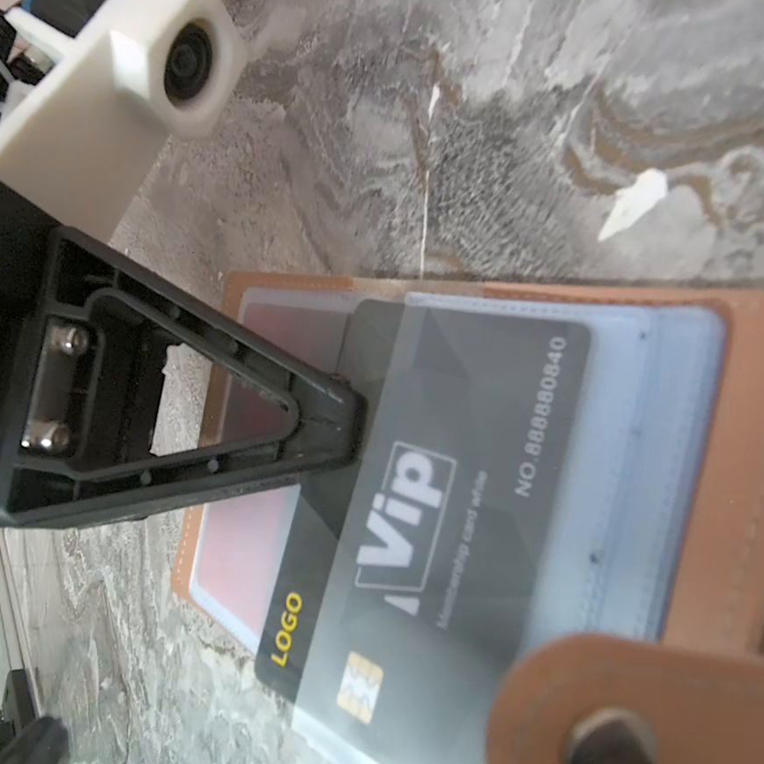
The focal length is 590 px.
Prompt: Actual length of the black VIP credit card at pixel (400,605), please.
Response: about 90 millimeters

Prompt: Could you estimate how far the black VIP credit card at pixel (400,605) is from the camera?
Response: about 123 millimeters

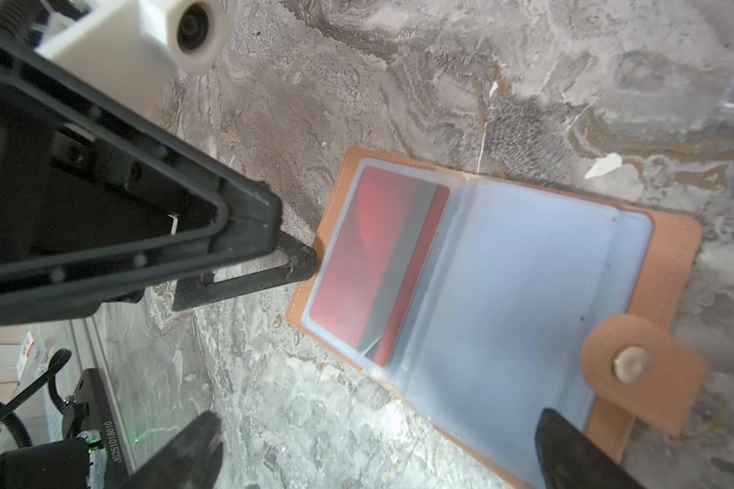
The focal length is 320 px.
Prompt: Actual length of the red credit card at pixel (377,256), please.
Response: about 85 millimeters

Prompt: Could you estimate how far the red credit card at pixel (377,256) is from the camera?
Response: about 164 millimeters

